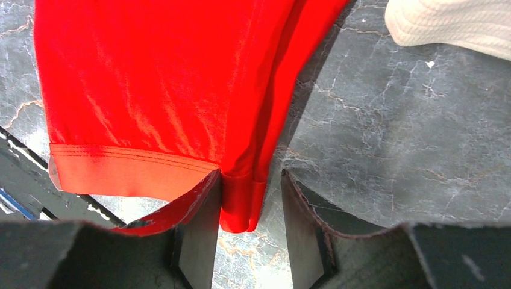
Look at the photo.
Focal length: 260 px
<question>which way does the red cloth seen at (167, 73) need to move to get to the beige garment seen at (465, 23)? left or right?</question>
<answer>right</answer>
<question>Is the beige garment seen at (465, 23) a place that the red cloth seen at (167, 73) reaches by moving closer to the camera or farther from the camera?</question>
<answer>closer</answer>
